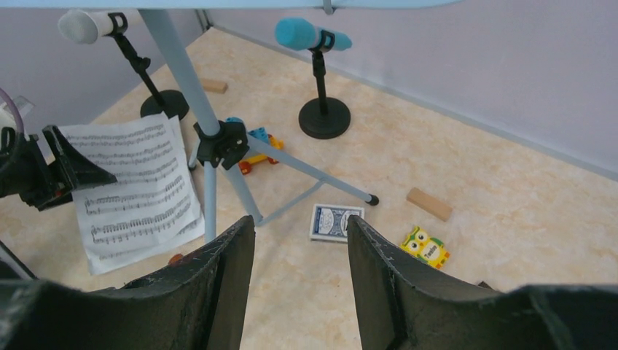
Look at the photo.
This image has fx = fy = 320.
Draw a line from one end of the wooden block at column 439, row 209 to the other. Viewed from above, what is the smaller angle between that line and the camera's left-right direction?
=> 38°
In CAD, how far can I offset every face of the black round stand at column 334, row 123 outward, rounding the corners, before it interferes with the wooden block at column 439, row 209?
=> 18.6 cm
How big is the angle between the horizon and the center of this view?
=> 57°
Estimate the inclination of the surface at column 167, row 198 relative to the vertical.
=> 83°
